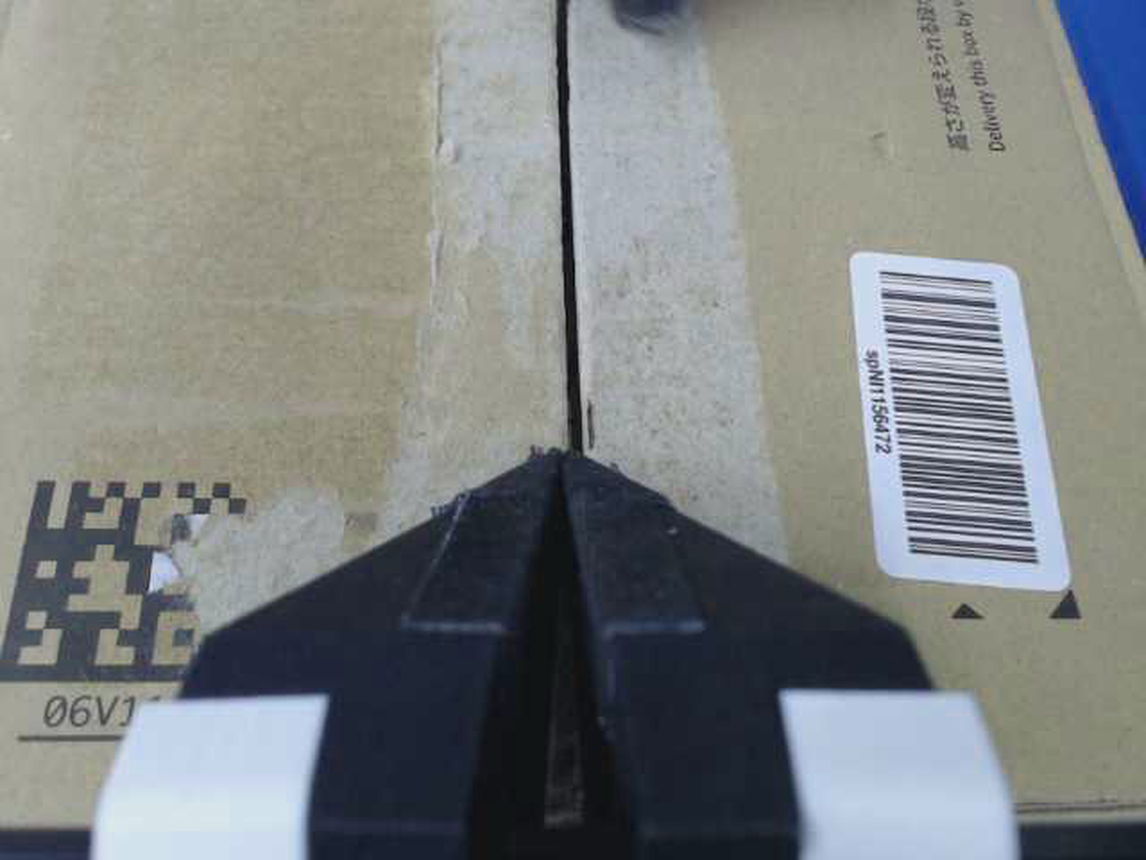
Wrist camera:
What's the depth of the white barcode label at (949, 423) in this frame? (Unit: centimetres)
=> 17.9 centimetres
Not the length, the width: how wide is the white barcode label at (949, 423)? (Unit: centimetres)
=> 2.9 centimetres
